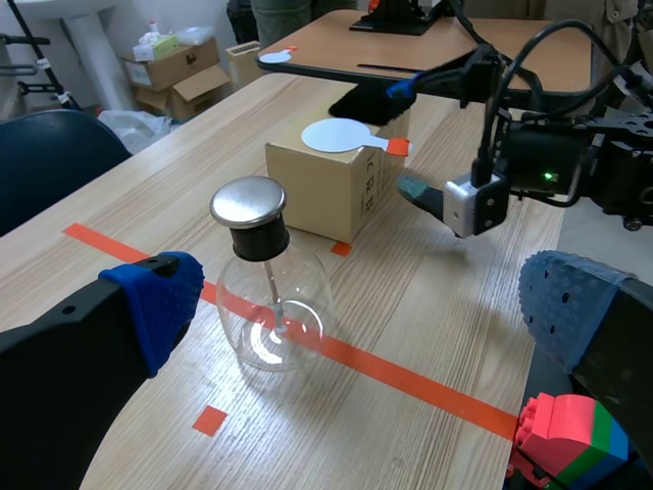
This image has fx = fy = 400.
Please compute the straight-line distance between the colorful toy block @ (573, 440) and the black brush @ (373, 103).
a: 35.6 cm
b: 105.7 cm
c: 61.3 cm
a

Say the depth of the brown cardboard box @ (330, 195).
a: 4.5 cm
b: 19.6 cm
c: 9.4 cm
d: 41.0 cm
d

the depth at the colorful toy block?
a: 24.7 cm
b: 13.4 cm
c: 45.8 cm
a

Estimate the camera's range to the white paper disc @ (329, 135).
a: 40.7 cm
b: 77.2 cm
a

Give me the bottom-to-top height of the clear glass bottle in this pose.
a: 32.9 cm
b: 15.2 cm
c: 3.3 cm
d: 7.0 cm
b

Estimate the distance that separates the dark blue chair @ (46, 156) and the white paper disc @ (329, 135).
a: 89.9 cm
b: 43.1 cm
b

